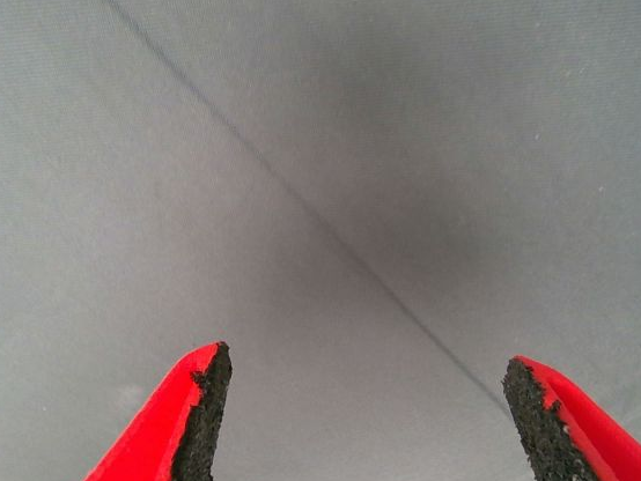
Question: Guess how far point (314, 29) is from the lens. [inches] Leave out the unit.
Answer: 5.9

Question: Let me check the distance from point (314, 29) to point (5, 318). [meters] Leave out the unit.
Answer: 0.171

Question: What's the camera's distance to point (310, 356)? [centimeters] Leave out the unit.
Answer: 19.8

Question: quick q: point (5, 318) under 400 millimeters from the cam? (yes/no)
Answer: yes

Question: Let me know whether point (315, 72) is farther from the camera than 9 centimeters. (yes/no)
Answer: yes

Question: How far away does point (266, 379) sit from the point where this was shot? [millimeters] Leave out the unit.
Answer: 203

